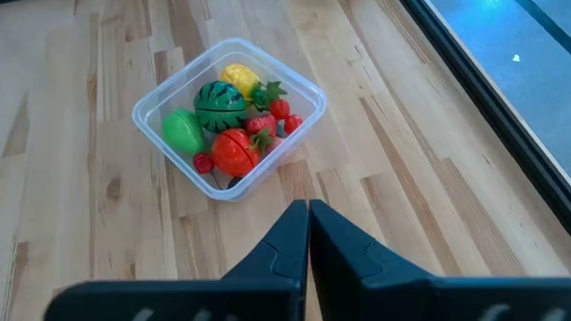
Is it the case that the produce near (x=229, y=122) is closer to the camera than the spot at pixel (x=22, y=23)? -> yes
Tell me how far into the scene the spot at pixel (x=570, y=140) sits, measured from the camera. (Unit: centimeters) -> 130.5 centimeters
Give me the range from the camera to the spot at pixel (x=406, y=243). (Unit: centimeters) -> 35.1 centimeters
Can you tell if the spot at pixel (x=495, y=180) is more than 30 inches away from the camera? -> no
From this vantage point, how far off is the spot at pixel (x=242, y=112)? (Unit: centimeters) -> 37.0 centimeters
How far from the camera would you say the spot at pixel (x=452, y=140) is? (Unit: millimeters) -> 405 millimeters
